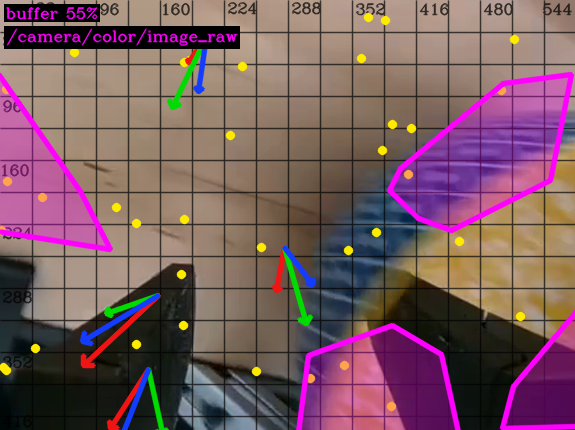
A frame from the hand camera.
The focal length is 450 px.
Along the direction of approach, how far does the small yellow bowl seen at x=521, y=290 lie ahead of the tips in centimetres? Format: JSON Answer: {"answer_cm": 2.4}
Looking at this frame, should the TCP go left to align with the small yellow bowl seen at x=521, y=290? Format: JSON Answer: {"answer": false}
